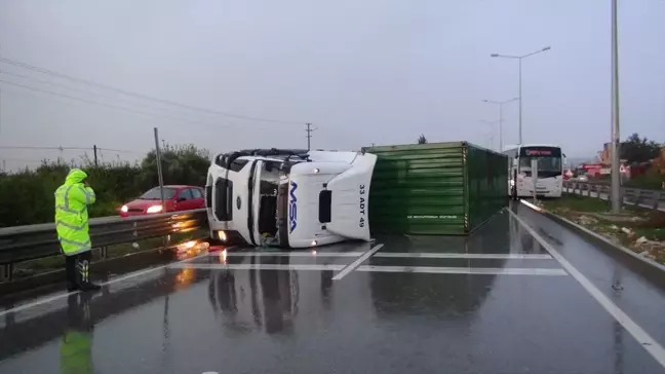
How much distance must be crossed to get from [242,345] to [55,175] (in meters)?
24.9

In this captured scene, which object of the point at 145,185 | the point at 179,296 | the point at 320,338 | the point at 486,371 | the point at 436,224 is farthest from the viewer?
the point at 145,185

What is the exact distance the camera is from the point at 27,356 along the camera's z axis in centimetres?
544

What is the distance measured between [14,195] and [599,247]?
16.3m

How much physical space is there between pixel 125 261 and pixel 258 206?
288cm

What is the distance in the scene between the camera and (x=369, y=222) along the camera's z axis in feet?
53.0

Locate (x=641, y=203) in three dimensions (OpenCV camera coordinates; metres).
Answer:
(13.55, 0.74, 25.00)

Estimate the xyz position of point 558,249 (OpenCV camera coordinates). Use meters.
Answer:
(4.85, 1.33, 12.23)

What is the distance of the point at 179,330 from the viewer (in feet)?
20.2

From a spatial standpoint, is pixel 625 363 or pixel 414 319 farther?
pixel 414 319

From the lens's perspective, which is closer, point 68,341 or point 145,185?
point 68,341

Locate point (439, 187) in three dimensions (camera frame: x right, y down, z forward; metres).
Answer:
(2.86, 0.01, 15.20)

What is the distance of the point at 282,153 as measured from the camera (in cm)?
1434

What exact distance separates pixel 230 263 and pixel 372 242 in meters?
4.13

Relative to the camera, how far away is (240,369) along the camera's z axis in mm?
4887

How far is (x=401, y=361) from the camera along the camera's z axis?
16.6 feet

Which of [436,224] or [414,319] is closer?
[414,319]

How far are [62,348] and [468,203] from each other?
11335mm

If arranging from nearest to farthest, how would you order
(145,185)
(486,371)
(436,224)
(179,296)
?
(486,371) → (179,296) → (436,224) → (145,185)

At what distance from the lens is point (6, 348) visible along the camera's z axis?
5.65 m

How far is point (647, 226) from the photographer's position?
1579 centimetres

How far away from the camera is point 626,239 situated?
12719 mm

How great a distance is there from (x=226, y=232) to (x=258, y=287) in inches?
185
